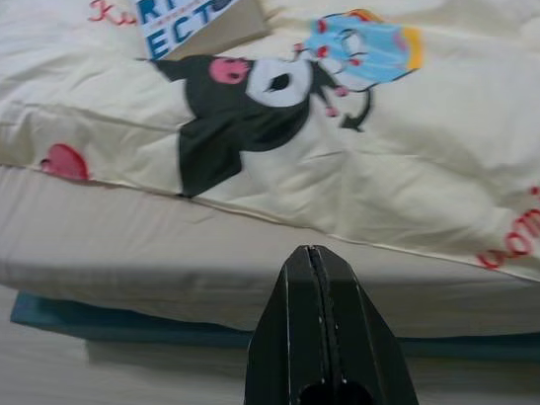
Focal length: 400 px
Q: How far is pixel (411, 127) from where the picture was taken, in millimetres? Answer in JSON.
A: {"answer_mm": 332}
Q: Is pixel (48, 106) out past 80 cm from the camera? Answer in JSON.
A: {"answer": false}
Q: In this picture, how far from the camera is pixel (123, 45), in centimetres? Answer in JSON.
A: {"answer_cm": 43.6}
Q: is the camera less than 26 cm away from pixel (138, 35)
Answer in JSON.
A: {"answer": false}
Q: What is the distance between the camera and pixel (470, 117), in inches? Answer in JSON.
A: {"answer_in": 12.7}
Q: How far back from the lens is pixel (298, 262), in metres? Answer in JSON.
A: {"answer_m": 0.094}
